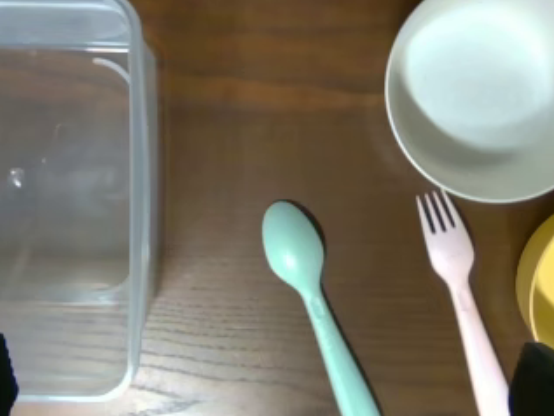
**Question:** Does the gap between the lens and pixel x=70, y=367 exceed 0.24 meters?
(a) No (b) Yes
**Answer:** b

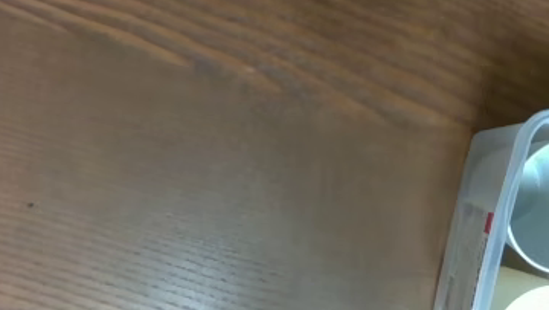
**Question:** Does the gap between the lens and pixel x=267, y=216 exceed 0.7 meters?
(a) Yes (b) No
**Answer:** b

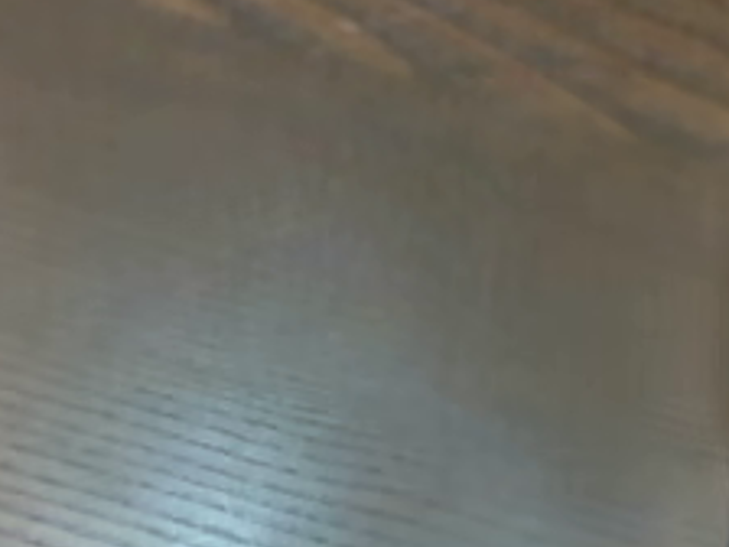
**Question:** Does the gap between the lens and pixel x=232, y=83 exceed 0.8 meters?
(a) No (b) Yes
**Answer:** a

